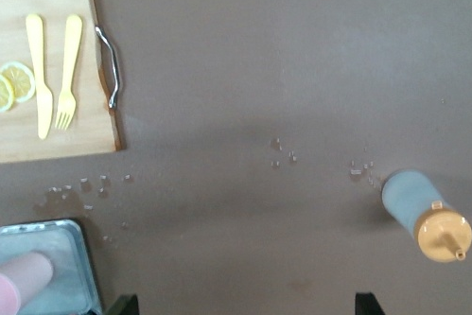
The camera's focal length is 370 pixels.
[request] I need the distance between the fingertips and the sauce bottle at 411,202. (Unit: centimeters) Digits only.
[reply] 31.5
